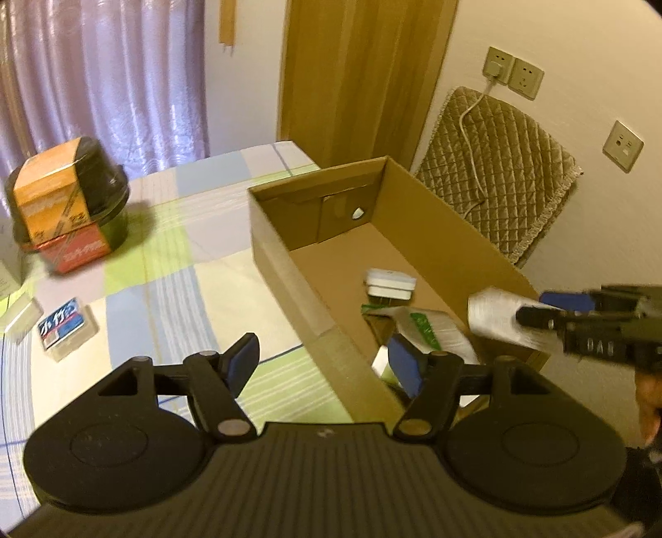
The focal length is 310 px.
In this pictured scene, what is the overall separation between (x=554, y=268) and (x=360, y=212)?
594mm

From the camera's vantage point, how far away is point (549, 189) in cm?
54.5

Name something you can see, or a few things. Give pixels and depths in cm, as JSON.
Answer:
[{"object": "green label", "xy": [426, 331], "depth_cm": 26.9}, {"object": "white ointment carton", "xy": [501, 323], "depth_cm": 22.7}, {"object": "small white case", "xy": [389, 286], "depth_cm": 36.6}, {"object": "open cardboard box", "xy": [290, 265], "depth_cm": 28.0}, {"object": "orange-and-black noodle bowl", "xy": [66, 211], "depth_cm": 29.2}, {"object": "small blue-labelled box", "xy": [66, 331], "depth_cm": 27.9}]

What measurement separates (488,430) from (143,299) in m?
0.42

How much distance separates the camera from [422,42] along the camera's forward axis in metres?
0.64

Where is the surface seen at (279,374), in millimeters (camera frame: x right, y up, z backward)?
(-52, -124, -330)

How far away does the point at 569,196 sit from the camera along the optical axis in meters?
0.56

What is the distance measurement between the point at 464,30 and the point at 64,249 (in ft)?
3.35

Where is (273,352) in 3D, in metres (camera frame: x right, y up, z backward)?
(-0.061, -0.103, -0.348)

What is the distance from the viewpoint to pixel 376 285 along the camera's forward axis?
370 mm

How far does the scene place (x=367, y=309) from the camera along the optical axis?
0.40m

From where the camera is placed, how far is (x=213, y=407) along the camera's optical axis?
6.7 cm

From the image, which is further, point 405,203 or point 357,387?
point 405,203

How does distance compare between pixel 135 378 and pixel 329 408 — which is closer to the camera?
pixel 135 378

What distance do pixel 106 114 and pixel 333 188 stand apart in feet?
4.14

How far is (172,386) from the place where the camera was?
84mm

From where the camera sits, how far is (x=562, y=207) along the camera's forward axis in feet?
1.91

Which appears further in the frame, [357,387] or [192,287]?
[192,287]
